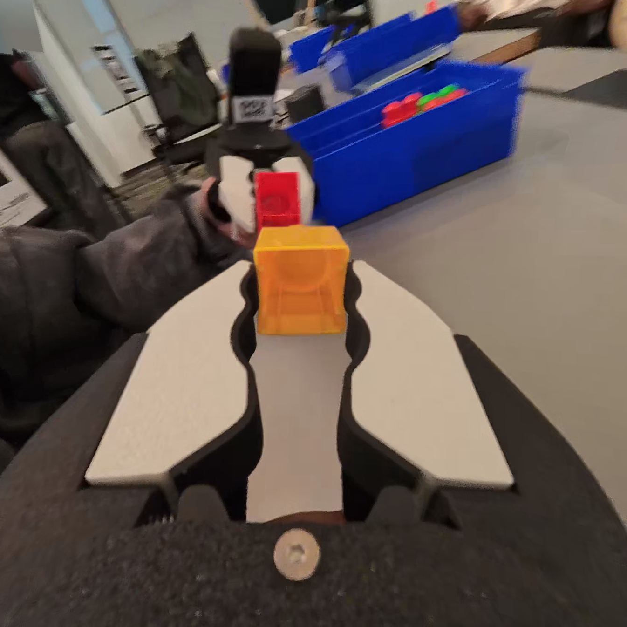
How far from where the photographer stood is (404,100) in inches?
22.62

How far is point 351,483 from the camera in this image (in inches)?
9.92

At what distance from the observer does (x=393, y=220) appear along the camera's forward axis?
0.481 meters

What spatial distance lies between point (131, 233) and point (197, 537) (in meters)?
0.465

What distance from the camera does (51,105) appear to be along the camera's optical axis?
2.497m

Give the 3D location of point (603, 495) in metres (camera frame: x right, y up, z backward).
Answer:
(0.046, -0.029, -0.063)

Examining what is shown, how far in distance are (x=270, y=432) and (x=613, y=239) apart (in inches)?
13.47

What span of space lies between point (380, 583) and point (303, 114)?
0.964 m

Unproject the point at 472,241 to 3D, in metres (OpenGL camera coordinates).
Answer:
(0.168, 0.078, -0.399)

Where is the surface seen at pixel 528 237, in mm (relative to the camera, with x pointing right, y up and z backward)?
(214, 77, -377)

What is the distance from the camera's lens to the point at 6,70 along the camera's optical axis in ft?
6.973

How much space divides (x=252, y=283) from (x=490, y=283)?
293 millimetres

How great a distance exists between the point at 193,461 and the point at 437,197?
1.626ft

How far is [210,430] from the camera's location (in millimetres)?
70

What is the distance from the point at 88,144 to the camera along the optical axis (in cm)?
412.9

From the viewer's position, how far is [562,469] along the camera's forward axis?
67 millimetres

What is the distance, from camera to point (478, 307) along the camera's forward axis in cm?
33.0
